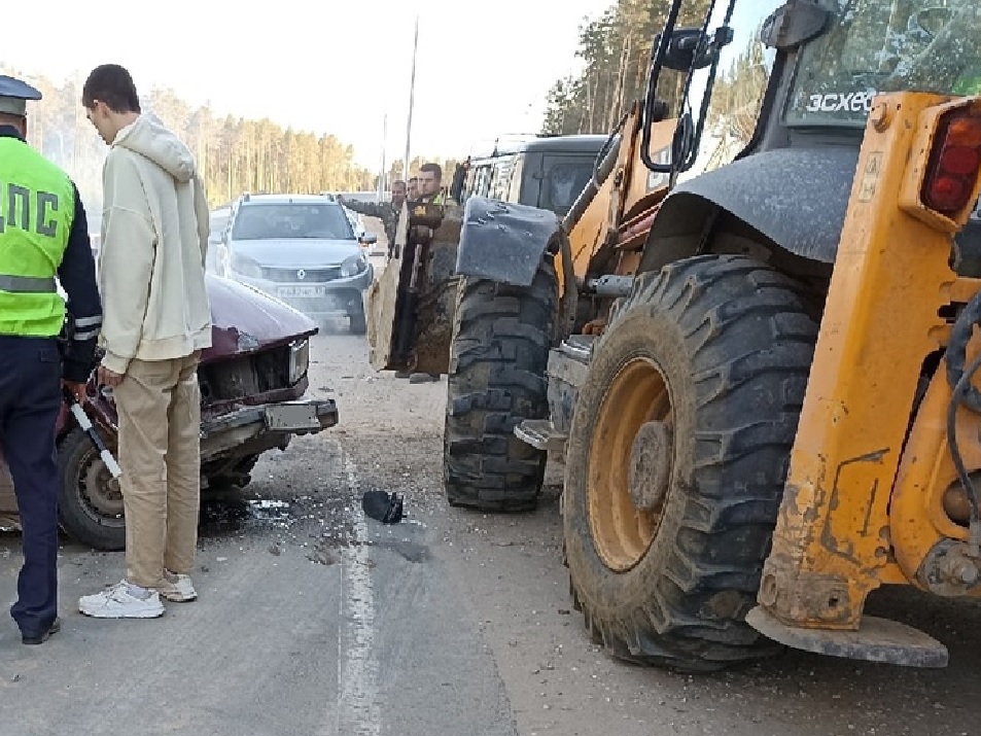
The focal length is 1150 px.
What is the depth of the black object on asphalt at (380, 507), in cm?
609.8
